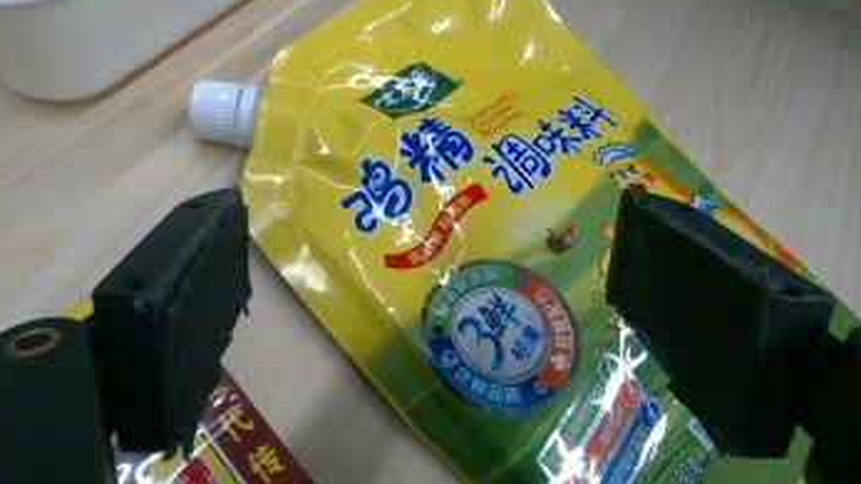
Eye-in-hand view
| width of the white cap near (227, 112) | 21 millimetres |
| the tray near (43, 13)/the white cap near (227, 112) closer to camera | the tray |
| lens-to-yellow pouch near (490, 227) distance | 162 millimetres |
